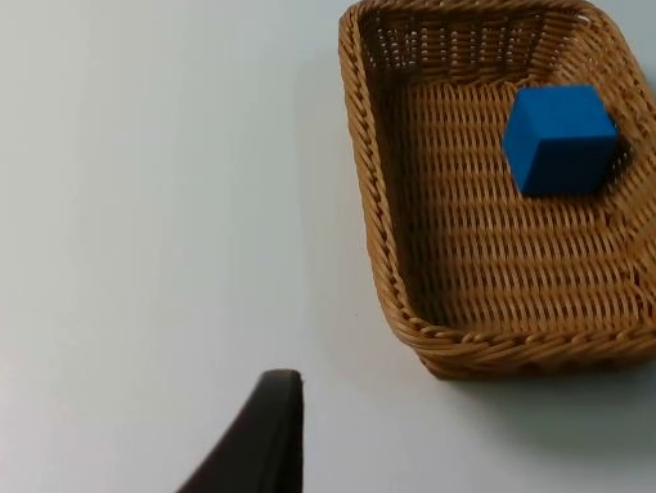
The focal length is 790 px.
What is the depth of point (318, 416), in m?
0.422
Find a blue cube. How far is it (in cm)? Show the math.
Location: (561, 135)
Opposite edges: (503, 140), (616, 140)
Size in the image = 616 − 503 = 113 px
Actual size ≈ 7.6 cm
Distance = focal length × actual size / size in the image = 790 × 7.6 / 113 = 53.1 cm
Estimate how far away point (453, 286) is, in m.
0.474
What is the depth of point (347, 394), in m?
0.432
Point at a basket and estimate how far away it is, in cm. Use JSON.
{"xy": [498, 281], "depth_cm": 47.8}
